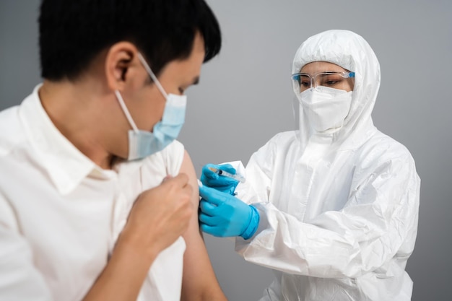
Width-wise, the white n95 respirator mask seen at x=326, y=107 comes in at 0.12 m.
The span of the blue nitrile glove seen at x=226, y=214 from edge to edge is 0.09 m.
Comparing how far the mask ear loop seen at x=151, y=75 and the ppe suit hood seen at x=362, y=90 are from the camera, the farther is the ppe suit hood.
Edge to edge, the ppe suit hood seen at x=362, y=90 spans 0.21 m.
